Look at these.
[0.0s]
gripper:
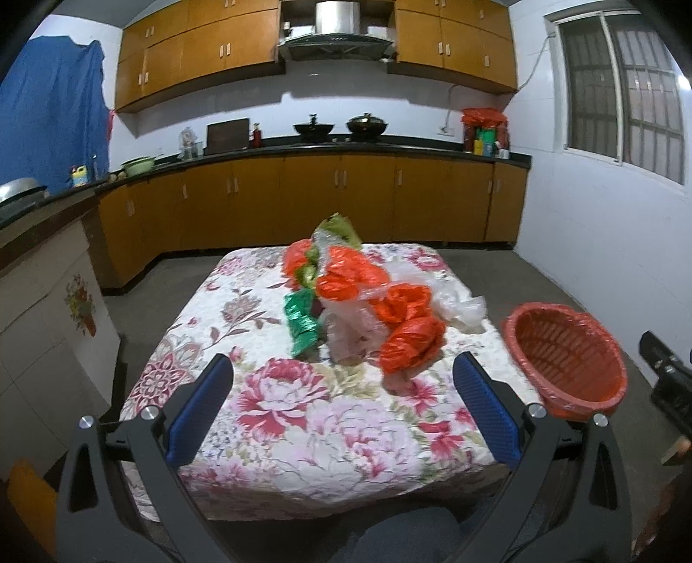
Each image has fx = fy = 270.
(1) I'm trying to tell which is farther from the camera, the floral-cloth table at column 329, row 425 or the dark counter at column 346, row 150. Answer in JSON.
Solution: {"answer": "dark counter"}
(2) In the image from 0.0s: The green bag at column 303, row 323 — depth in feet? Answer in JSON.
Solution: {"answer_ft": 1.2}
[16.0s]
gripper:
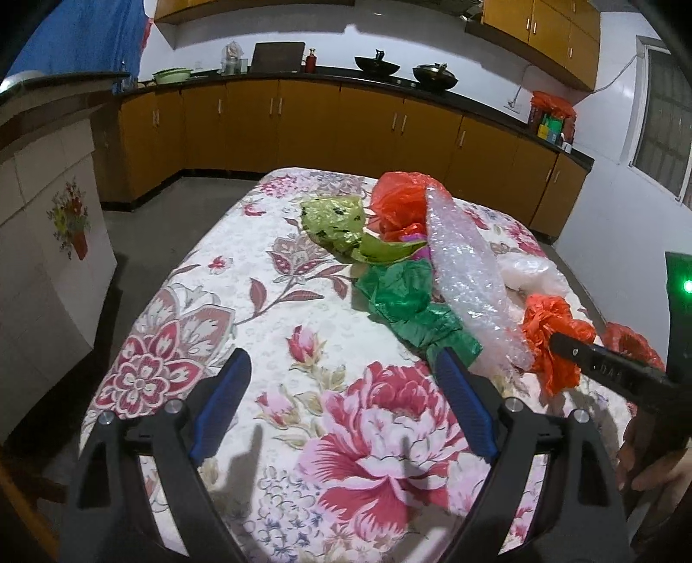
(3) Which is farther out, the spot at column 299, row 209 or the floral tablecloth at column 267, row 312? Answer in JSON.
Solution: {"answer": "spot at column 299, row 209"}
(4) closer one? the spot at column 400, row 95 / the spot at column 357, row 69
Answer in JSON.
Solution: {"answer": "spot at column 400, row 95"}
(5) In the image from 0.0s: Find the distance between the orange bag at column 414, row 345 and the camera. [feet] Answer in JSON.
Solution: {"answer_ft": 1.0}
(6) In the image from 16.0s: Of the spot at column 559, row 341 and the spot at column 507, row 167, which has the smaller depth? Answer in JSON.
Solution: {"answer": "spot at column 559, row 341"}
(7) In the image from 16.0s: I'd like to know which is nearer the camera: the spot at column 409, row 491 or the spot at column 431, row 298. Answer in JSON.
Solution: {"answer": "spot at column 409, row 491"}
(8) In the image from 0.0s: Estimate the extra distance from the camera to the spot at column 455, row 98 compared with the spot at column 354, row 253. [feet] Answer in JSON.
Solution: {"answer_ft": 4.8}
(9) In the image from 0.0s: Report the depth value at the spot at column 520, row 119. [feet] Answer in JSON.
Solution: {"answer_ft": 5.2}
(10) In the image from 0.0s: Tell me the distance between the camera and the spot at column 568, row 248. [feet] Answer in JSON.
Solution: {"answer_ft": 4.5}
